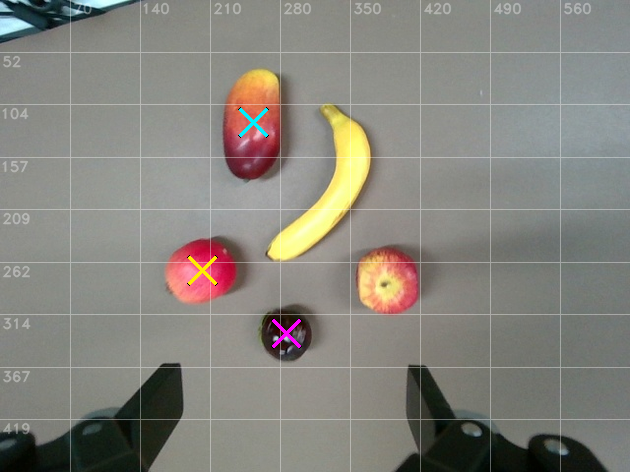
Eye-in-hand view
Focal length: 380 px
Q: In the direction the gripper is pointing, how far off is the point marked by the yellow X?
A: 26.6 cm
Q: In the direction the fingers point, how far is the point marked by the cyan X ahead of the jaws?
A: 25.6 cm
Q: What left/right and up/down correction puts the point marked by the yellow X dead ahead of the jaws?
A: left by 12.1 cm and up by 0.4 cm
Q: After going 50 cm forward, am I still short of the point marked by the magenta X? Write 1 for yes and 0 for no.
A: 0
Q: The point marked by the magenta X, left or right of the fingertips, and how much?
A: left by 2.6 cm
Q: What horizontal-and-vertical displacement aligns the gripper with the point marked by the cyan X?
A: left by 5.9 cm and up by 16.6 cm
